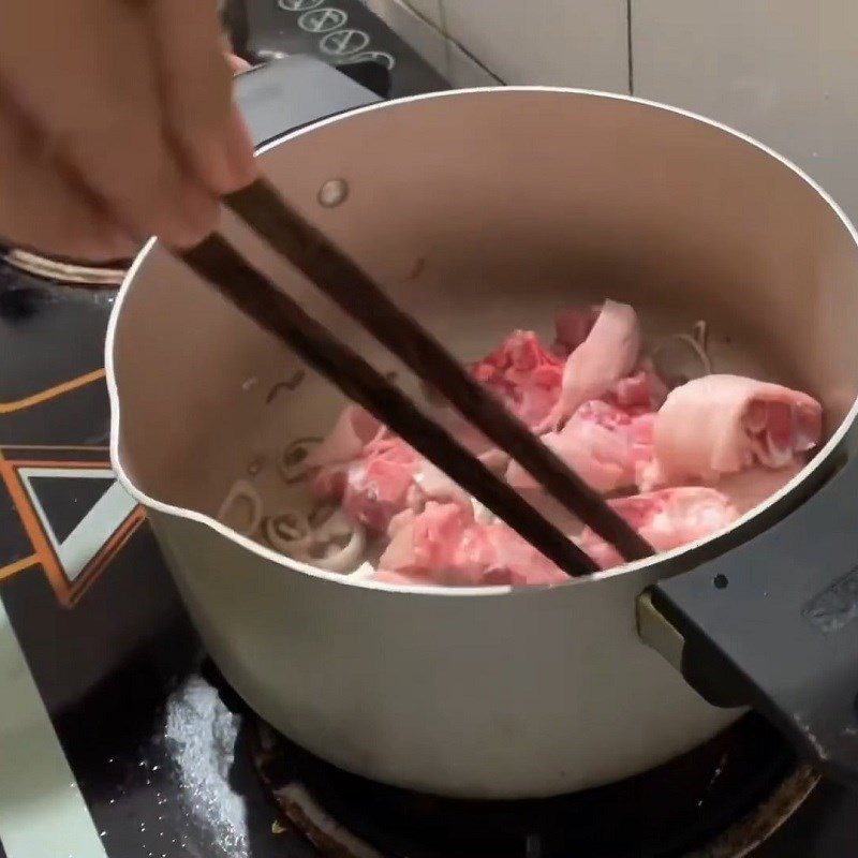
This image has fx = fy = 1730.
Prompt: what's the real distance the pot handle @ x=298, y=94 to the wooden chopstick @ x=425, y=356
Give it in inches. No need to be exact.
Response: My estimate is 6 in.

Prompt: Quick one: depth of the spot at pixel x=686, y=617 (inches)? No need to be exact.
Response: Estimated at 14 in.

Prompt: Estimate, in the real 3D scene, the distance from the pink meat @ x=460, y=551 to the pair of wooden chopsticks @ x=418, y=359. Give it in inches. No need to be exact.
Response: Somewhere around 4 in.

